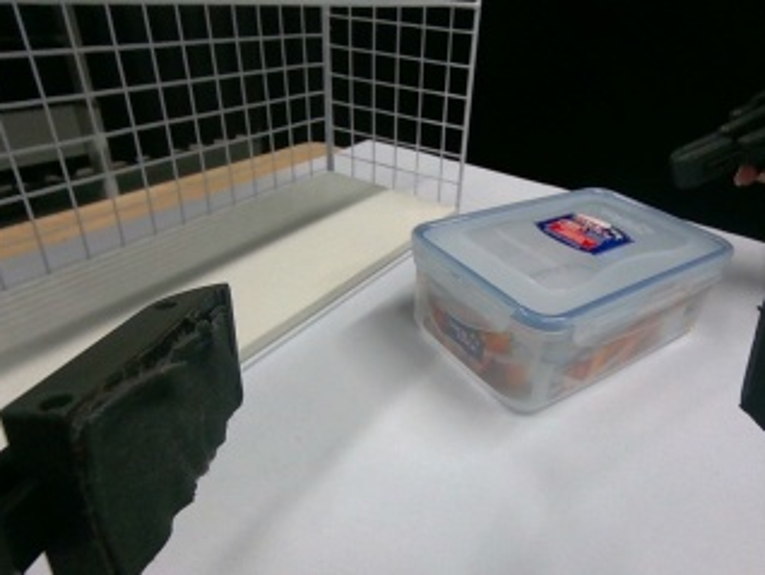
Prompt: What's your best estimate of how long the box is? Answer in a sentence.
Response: Based on the photo, the length of the box is estimated at 7.8 in.

